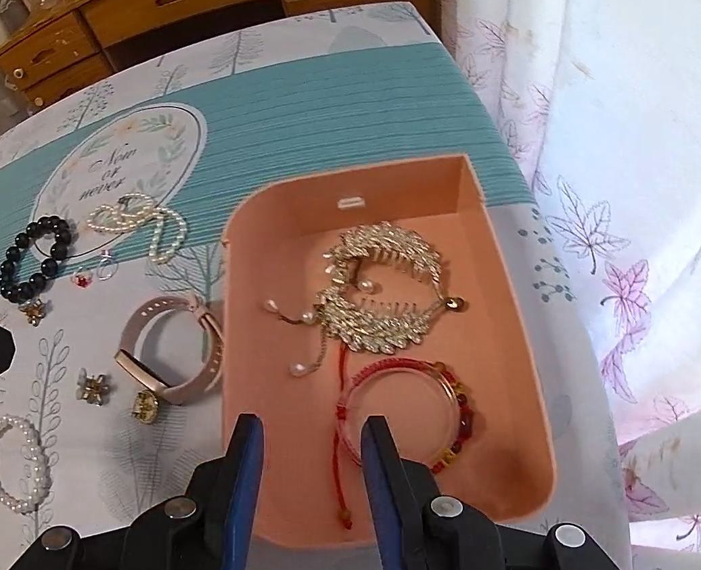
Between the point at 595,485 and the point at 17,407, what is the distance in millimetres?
373

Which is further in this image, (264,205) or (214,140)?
(214,140)

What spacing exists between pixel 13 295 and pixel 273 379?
0.25 meters

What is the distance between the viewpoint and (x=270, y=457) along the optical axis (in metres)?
0.19

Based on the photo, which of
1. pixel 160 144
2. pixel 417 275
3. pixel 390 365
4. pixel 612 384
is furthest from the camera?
pixel 160 144

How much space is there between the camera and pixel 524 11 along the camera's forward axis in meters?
0.39

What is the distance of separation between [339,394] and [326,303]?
1.93 inches

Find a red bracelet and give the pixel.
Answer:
(401,405)

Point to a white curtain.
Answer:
(699,202)

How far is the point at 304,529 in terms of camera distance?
16.5cm

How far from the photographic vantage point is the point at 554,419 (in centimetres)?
18.4

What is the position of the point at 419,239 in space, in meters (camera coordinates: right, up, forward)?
(0.038, 0.025, 0.229)

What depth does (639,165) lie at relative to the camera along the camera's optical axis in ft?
0.91

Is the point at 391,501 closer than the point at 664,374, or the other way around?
the point at 391,501

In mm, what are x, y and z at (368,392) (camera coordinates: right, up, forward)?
(9, -53, 201)

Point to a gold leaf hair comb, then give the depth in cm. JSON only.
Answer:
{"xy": [381, 283], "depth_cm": 23.2}

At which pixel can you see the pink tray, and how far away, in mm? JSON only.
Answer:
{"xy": [490, 315], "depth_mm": 208}

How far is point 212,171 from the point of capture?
0.31 metres

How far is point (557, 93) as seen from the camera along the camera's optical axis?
1.096 ft

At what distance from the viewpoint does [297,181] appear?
0.22 metres

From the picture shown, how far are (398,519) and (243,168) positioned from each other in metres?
0.28
